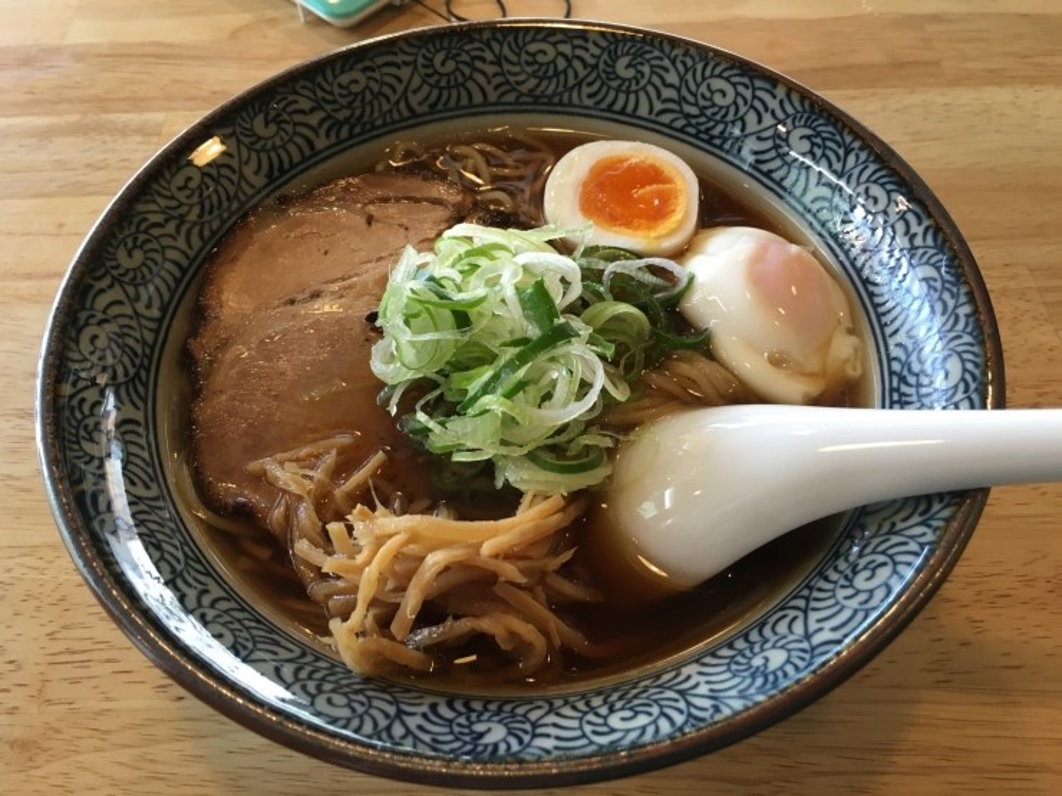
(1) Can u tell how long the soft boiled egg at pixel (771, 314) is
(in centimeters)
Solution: ~5.4 centimetres.
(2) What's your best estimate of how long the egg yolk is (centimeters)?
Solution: ~3.0 centimetres.
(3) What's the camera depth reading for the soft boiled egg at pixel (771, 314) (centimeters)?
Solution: ~30.1 centimetres.
